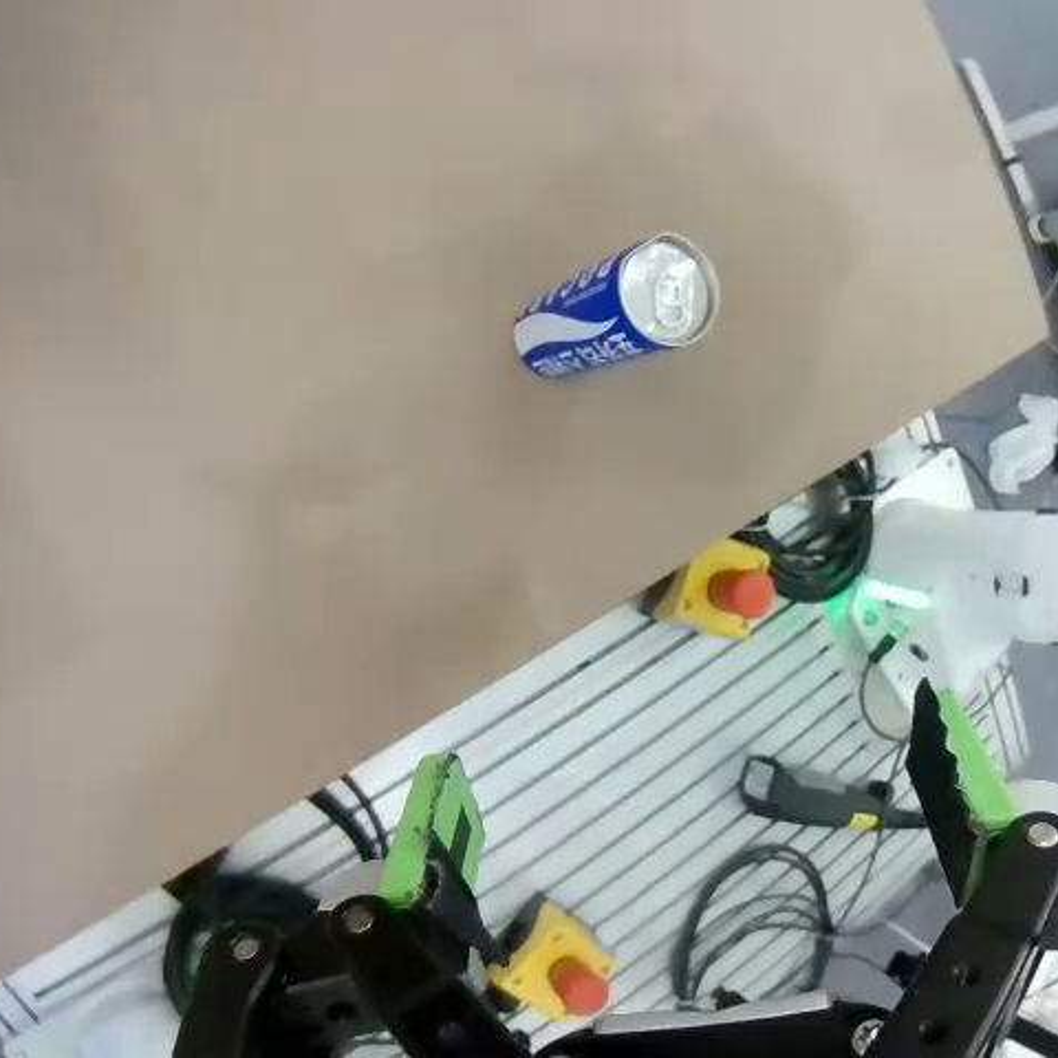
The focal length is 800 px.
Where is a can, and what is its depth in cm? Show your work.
Pixel: (649, 298)
Edge pixels: (602, 260), (628, 359)
Size in pixels = sqrt((628 - 602)^2 + (359 - 260)^2) = 102 px
Real size ≈ 4.7 cm
Depth = focal length * real size / size in pixels = 800 * 4.7 / 102 = 36.9 cm
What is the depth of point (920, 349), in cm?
60.9
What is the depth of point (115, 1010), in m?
0.423
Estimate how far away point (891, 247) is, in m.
0.592
